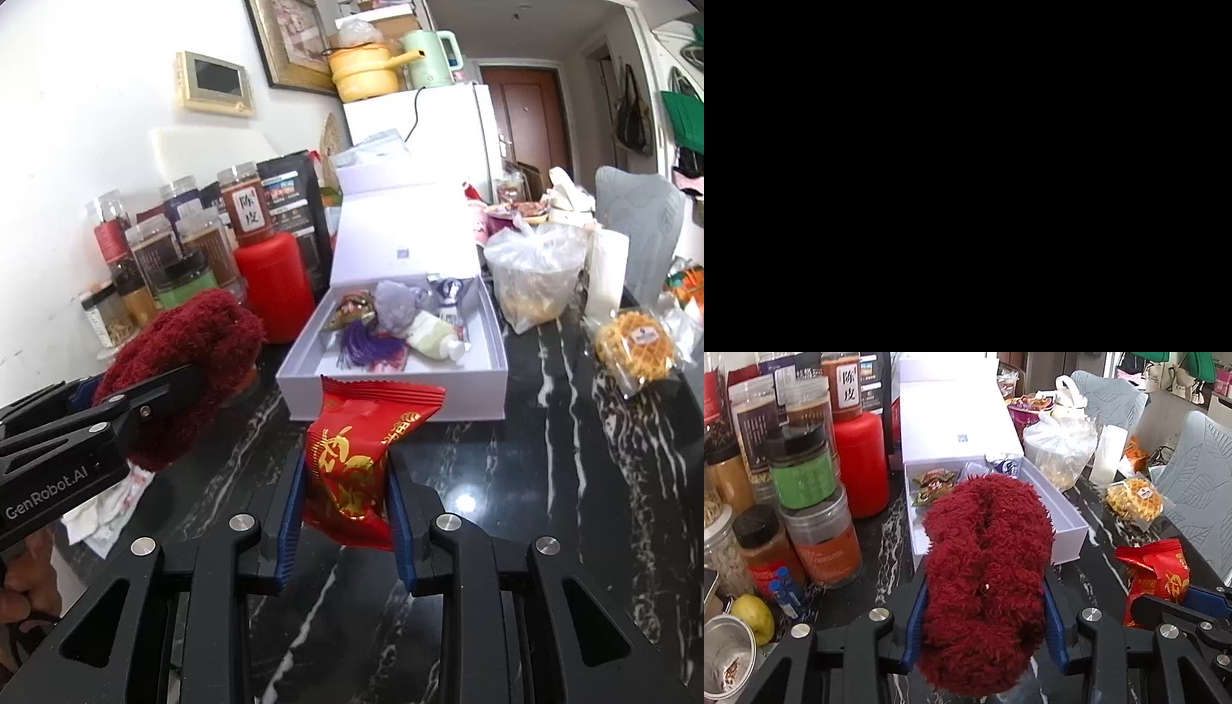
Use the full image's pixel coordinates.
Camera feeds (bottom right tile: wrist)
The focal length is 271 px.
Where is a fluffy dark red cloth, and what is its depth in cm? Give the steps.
Pixel: (984, 573)
Opposite edges: (922, 576), (1045, 596)
Apparent span = sqrt((1045 - 922)^2 + (596 - 576)^2) = 125 px
Actual span: about 4.7 cm
Depth = focal length * actual span / apparent span = 271 * 4.7 / 125 = 10.2 cm
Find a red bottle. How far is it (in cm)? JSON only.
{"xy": [860, 464], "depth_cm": 35.7}
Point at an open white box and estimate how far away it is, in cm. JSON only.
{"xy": [1064, 522], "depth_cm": 38.5}
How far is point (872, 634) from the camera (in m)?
0.068
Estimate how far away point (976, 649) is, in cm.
7.8
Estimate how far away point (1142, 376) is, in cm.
171.6
